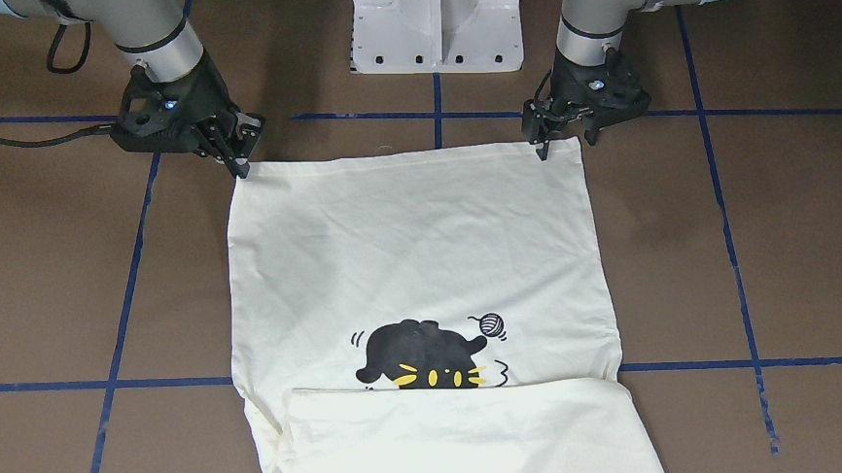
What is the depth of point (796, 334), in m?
0.880
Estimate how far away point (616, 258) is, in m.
0.916
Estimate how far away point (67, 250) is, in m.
0.883
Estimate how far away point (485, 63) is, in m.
1.032
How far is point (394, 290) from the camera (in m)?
0.871
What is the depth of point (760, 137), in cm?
101.3
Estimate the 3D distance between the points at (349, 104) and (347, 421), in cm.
48.1
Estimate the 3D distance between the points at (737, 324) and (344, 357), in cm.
50.9
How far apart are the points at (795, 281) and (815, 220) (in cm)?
10.7
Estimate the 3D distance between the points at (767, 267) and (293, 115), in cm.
71.1
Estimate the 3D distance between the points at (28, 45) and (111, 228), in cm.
36.8
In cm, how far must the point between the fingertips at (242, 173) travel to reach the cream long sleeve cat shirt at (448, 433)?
42.6
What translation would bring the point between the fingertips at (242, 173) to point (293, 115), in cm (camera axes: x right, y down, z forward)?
3.1, -10.6, 12.0
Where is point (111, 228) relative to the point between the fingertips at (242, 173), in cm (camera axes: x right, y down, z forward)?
-18.4, 6.9, 2.6
